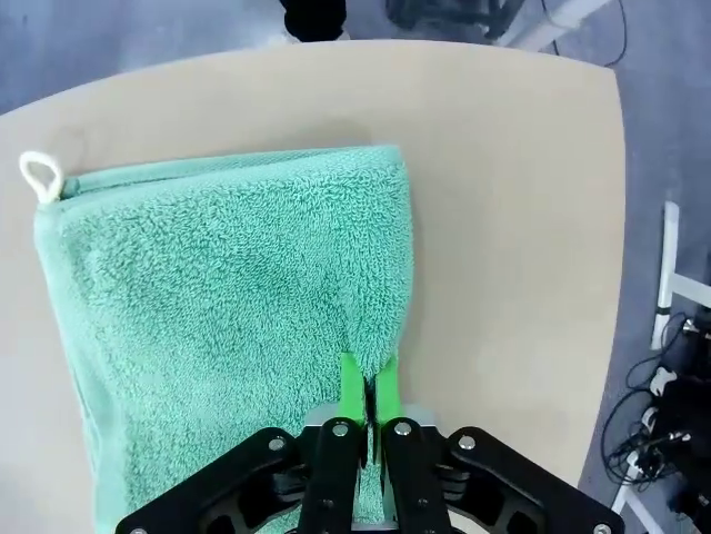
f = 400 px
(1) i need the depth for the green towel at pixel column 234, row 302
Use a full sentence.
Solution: From the viewpoint of this photo, the green towel at pixel column 234, row 302 is 5.6 in away.
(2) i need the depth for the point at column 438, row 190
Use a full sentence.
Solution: From the viewpoint of this photo, the point at column 438, row 190 is 6.2 in away.
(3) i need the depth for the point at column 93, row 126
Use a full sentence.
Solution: From the viewpoint of this photo, the point at column 93, row 126 is 5.8 in away.
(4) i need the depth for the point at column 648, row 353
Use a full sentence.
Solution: From the viewpoint of this photo, the point at column 648, row 353 is 44.7 in away.
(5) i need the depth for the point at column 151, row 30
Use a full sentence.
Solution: From the viewpoint of this photo, the point at column 151, row 30 is 33.6 in away.
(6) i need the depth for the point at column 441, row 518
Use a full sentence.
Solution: From the viewpoint of this photo, the point at column 441, row 518 is 2.9 in away.
